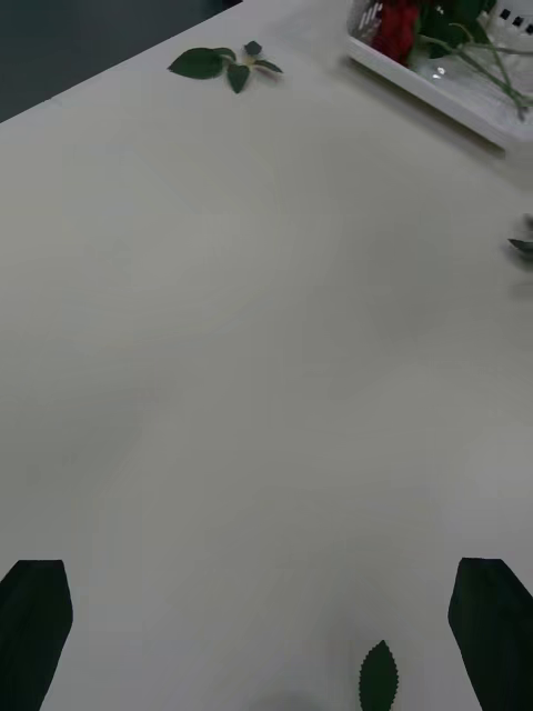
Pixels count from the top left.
| true distance point x=133, y=398 to the red flowers seen at x=395, y=28 | 0.69 meters. |
| which farther the red flowers seen at x=395, y=28 vs point x=80, y=0 | Point x=80, y=0. |
| viewer distance to point x=307, y=72 | 0.65 meters. |
| distance camera to point x=139, y=514 | 0.34 meters. |
| more remote of point x=140, y=506 and point x=117, y=260 | Point x=117, y=260. |
